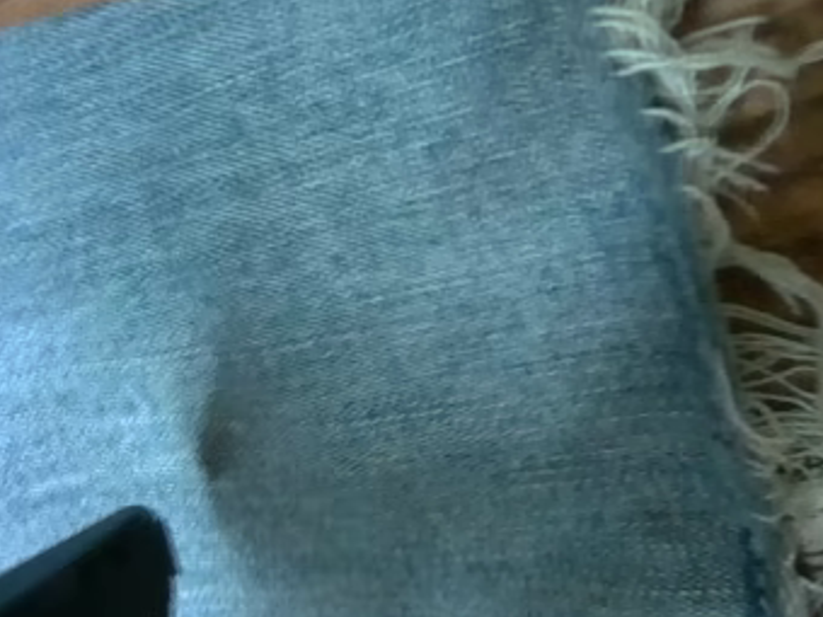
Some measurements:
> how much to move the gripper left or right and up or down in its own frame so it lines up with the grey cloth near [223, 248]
left: 36 millimeters, up: 33 millimeters
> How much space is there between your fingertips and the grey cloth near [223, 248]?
~51 millimeters
